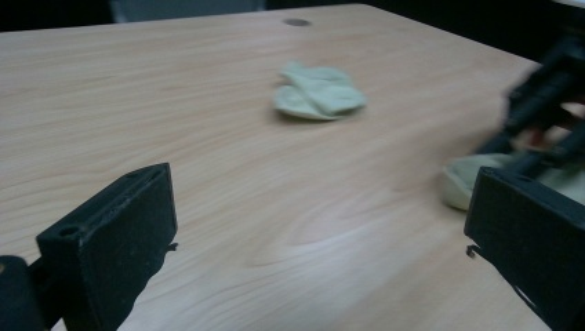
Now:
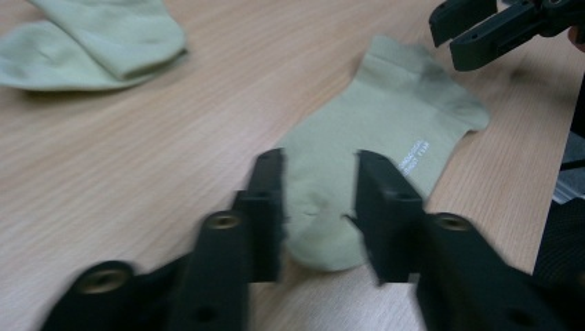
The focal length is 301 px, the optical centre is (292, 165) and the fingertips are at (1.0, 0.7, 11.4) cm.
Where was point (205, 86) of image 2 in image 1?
[374, 125]
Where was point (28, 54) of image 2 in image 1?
[285, 99]
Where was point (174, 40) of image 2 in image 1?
[358, 98]
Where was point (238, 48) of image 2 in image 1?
[392, 108]
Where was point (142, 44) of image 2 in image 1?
[340, 99]
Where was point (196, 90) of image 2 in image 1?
[369, 126]
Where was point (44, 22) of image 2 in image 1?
[289, 86]
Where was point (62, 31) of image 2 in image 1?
[298, 90]
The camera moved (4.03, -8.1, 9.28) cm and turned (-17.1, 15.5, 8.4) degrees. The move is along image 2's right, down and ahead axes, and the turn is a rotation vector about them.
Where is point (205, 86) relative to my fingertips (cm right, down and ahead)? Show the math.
Match in image 1: (374, 125)
Lens distortion: small
Without the rotation = (374, 125) rotated by (17.1, -15.5, -8.4) degrees = (280, 23)
Parallax in x = 280 − 205 = 75 px
Pixels from centre = 280 − 292 = -12 px
Depth = (focal length × move right − pixels from centre × move ahead) ÷ parallax = (301 × 4.03 − (-12) × 9.28) ÷ 75 = (1213.03 − (-111.36)) ÷ 75 = 1324.39 ÷ 75 = 17.7 cm
Right of the camera = (x − centre x) × depth ÷ focal length = (205 − 292) × 17.7 ÷ 301 = -5.1 cm
Down from the camera = (y − centre y) × depth ÷ focal length = (86 − 165) × 17.7 ÷ 301 = -4.6 cm
Offset = (right, down, depth) − fingertips = (-5.1, -4.6, 17.7) − (1.0, 0.7, 11.4) = (-6.1, -5.3, 6.3) cm
Between the fingers? no
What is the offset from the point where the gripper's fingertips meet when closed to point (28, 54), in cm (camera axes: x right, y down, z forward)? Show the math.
Match in image 1: (285, 99)
Lens distortion: small
Without the rotation = (285, 99) rotated by (17.1, -15.5, -8.4) degrees = (175, -3)
Parallax in x = 175 − 28 = 147 px
Pixels from centre = 175 − 292 = -117 px
Depth = (focal length × move right − pixels from centre × move ahead) ÷ parallax = (301 × 4.03 − (-117) × 9.28) ÷ 147 = (1213.03 − (-1085.76)) ÷ 147 = 2298.79 ÷ 147 = 15.6 cm
Right of the camera ≈ -13.9 cm
Down from the camera ≈ -5.8 cm
Offset = (right, down, depth) − fingertips = (-13.9, -5.8, 15.6) − (1.0, 0.7, 11.4) = (-14.9, -6.5, 4.2) cm
Between the fingers? no
